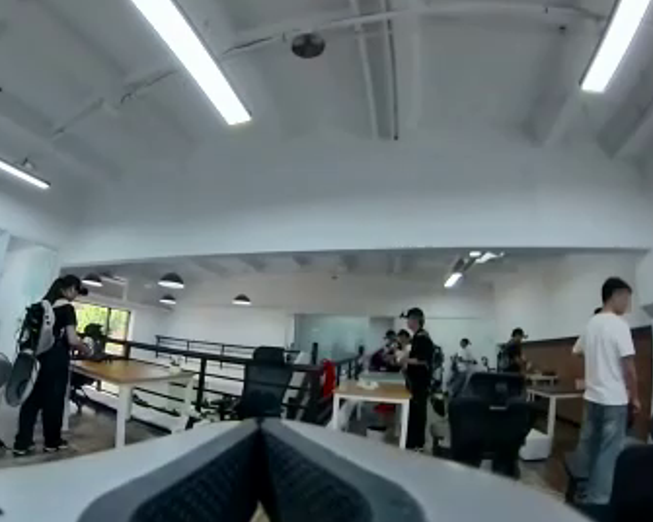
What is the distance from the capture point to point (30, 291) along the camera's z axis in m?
3.416

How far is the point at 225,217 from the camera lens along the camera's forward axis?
11.289ft

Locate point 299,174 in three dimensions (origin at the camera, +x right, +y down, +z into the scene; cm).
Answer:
(-30.4, -103.2, 341.8)

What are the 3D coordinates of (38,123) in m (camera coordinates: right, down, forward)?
(-3.796, -1.979, 2.613)

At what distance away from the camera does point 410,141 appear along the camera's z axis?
3.274 m

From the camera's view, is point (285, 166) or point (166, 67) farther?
point (285, 166)

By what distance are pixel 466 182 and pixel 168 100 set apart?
134.22 inches

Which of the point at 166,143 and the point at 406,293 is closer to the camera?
the point at 166,143

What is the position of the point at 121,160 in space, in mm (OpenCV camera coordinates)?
(-3185, -1666, 3837)

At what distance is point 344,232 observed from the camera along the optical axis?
3109 mm

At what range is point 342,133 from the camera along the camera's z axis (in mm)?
3460

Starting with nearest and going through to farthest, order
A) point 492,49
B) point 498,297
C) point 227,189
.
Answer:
point 492,49, point 227,189, point 498,297

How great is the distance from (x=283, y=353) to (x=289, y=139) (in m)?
2.587

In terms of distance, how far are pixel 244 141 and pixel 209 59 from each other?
7.119 feet

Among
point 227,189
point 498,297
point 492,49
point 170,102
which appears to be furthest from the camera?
point 498,297

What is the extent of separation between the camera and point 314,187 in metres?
3.327

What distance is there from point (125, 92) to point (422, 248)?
12.075ft

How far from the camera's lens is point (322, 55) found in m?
2.436

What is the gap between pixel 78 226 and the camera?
13.088ft

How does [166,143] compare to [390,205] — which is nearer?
[390,205]

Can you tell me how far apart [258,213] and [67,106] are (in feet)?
9.460

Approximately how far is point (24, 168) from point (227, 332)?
15.078 ft

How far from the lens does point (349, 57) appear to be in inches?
96.94
